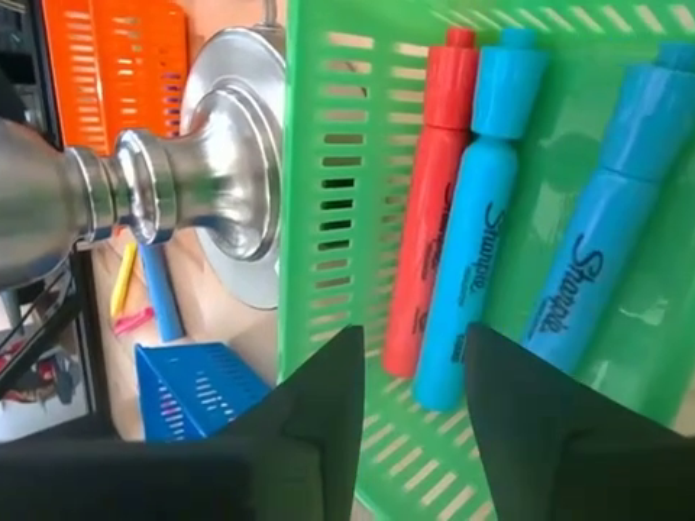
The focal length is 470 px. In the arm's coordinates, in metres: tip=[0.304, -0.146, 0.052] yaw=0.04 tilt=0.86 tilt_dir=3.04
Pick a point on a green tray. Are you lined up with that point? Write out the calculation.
Green tray: pixel (326, 188)
Where the gripper would land if it went straight down: (526, 301)
Gap right in the image ≈ -0.056 m
Gap up in the image ≈ 0.031 m
Image right, in the arm's axes = (cos(yaw), sin(yaw)) = (cos(0.04), sin(0.04)) = (0.999, 0.040)
Image up, in the arm's axes = (-sin(yaw), cos(yaw)) = (-0.040, 0.999)
Move = gap right × image right + gap up × image up = -0.056 × (0.999, 0.040) + 0.031 × (-0.040, 0.999) = (-0.057, 0.029) m
Target = tip + move = (0.304, -0.146) + (-0.057, 0.029) = (0.247, -0.117) m
Length of the move = √((-0.057)² + 0.029²) = 0.064 m
Lined up (within 0.02 m)? 0.064 ≥ 0.02, so no
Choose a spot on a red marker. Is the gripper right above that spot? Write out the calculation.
Red marker: pixel (426, 217)
Where the gripper would land if it went straight down: (526, 301)
Gap right in the image ≈ -0.034 m
Gap up in the image ≈ 0.021 m
Image right, in the arm's axes = (cos(yaw), sin(yaw)) = (cos(0.04), sin(0.04)) = (0.999, 0.040)
Image up, in the arm's axes = (-sin(yaw), cos(yaw)) = (-0.040, 0.999)
Move = gap right × image right + gap up × image up = -0.034 × (0.999, 0.040) + 0.021 × (-0.040, 0.999) = (-0.035, 0.020) m
Target = tip + move = (0.304, -0.146) + (-0.035, 0.020) = (0.269, -0.126) m
Length of the move = √((-0.035)² + 0.020²) = 0.040 m
Lined up (within 0.02 m)? 0.040 ≥ 0.02, so no
